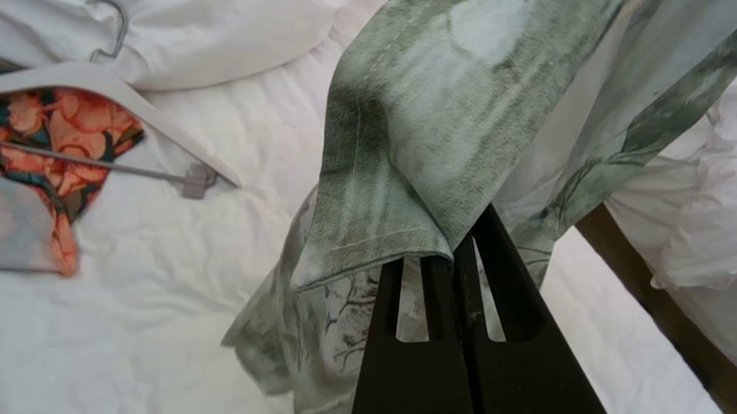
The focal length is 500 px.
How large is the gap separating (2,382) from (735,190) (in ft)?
3.864

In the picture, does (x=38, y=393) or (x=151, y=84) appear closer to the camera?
(x=38, y=393)

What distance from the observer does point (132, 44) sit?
2.396 ft

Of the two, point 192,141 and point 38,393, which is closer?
point 38,393

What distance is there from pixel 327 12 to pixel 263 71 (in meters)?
0.154

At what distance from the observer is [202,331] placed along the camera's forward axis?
590mm

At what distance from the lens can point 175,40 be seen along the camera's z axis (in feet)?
2.455

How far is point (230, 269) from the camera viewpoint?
0.650 m

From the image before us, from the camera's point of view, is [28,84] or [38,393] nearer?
[38,393]

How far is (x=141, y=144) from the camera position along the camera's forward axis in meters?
0.751

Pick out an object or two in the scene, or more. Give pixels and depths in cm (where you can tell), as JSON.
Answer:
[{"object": "orange floral garment", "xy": [48, 138], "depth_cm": 68.7}, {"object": "thick white hanger", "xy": [134, 96]}]

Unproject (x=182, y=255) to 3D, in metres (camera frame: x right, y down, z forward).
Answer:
(-0.238, 0.062, 0.650)

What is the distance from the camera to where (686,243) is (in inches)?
39.87

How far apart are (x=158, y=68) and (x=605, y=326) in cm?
75.6

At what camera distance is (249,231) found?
27.36 inches

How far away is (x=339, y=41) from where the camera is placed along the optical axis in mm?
1007

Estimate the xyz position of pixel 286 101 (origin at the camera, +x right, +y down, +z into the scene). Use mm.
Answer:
(-141, -182, 868)

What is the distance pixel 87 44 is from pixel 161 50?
0.094m
